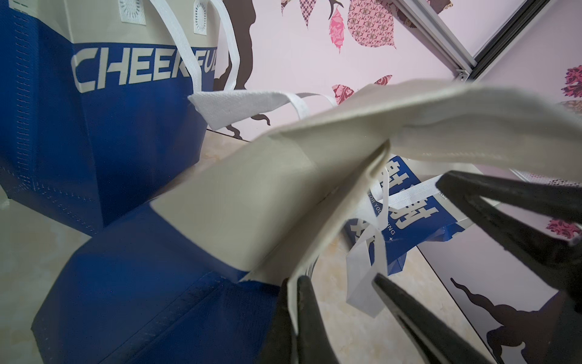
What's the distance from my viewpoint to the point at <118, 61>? 15.3 centimeters, roughly.
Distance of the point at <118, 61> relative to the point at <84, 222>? About 15.6 centimeters.
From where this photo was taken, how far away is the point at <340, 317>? 31.3 centimeters, roughly.
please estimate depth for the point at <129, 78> The depth is 16.6 centimeters.
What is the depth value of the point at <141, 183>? It's about 23.0 centimeters away.
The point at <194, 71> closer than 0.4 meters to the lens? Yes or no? yes
